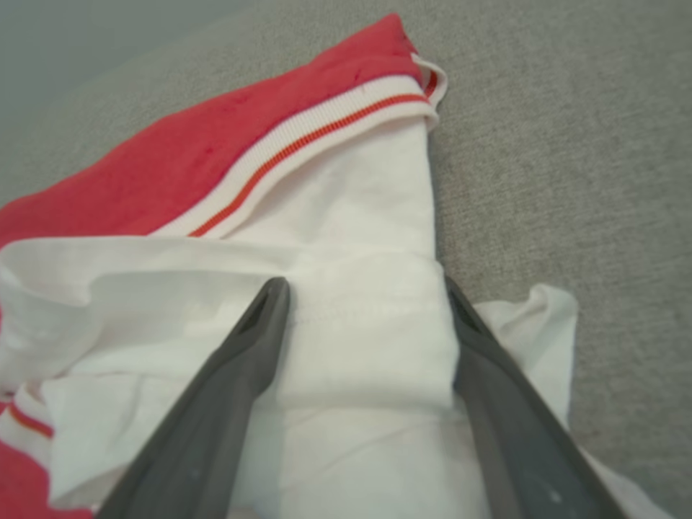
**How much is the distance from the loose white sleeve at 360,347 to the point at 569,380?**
4.6 cm

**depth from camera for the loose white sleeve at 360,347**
8.3 cm

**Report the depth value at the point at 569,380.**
7.6 cm

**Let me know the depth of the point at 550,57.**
11.9 cm

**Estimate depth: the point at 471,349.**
7.7 cm

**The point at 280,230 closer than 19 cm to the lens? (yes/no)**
yes

